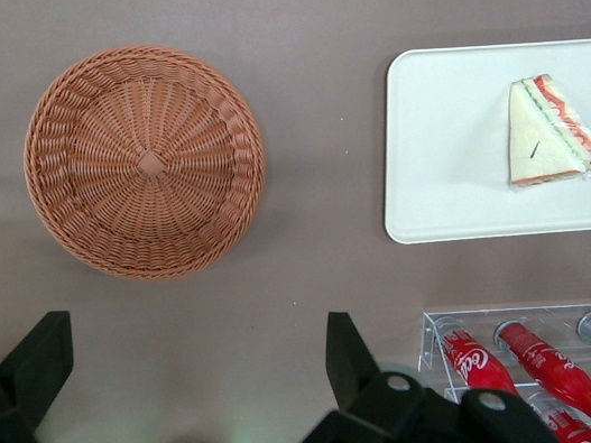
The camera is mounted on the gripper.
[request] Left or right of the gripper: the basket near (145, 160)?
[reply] left
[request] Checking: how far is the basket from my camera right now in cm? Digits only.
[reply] 57.4
